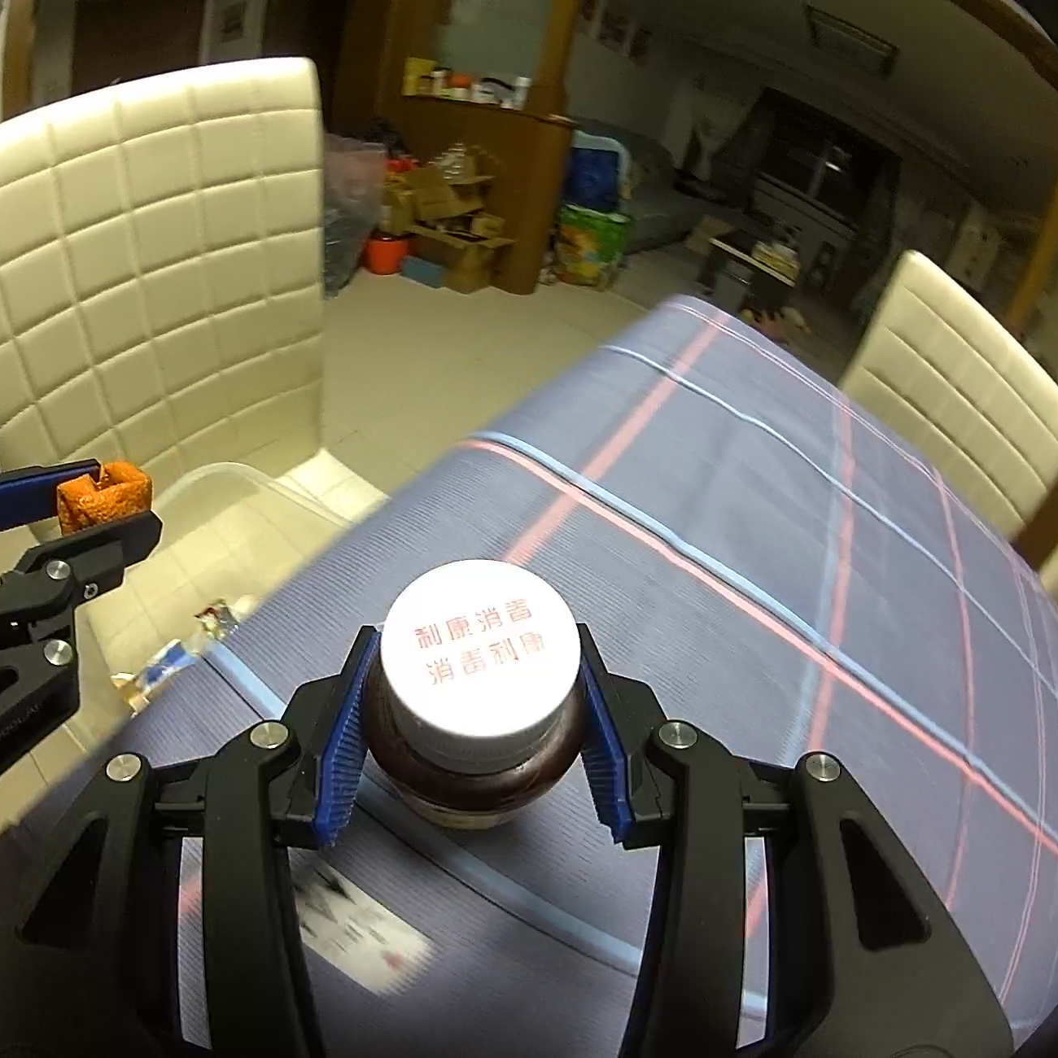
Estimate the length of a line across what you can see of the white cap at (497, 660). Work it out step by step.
Physical span: about 2.8 cm
Edges: (390, 688), (579, 640)
Span in pixels = sqrt((579 - 390)^2 + (688 - 640)^2) = 195 px
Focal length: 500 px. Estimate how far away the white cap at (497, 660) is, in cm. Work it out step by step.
Depth = focal length * physical span / span in pixels = 500 * 2.8 / 195 = 7.2 cm
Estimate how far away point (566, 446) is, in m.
0.267
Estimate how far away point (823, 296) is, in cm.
405.6
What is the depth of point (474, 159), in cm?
179.8
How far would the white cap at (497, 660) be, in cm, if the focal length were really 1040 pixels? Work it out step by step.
Depth = focal length * physical span / span in pixels = 1040 * 2.8 / 195 = 14.9 cm
